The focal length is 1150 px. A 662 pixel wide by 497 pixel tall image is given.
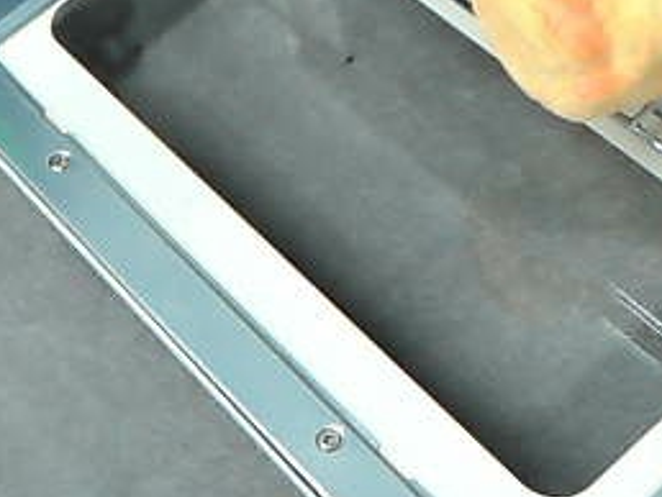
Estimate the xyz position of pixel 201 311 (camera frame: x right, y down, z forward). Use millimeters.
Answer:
(-36, 17, 317)

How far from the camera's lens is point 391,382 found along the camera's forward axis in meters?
0.304

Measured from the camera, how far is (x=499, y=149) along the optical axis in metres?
0.379

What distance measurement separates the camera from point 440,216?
37.0 centimetres

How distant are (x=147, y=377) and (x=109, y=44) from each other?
13.3 centimetres

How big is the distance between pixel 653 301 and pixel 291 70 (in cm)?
14.4

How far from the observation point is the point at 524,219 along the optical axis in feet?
1.202

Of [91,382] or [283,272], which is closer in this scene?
[283,272]

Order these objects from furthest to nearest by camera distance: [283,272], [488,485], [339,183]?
[339,183] → [283,272] → [488,485]

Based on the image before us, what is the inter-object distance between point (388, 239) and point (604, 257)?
0.215 ft

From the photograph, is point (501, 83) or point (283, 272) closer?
point (283, 272)

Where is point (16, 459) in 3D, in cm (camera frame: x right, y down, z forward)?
(-9.6, 6.5, 34.5)

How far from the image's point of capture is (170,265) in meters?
0.325

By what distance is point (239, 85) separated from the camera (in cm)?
40.3

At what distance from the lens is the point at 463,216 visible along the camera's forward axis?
36.9 cm

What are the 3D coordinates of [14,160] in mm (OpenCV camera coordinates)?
(-96, -27, 347)

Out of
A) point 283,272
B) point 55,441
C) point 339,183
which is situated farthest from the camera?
point 339,183

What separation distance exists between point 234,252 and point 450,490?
91 millimetres

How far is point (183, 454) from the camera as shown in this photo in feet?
1.118

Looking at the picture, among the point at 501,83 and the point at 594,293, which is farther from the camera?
the point at 501,83

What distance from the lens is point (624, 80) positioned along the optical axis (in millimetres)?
265

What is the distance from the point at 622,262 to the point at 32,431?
18.7 cm

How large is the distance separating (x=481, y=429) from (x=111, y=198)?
12.7 cm
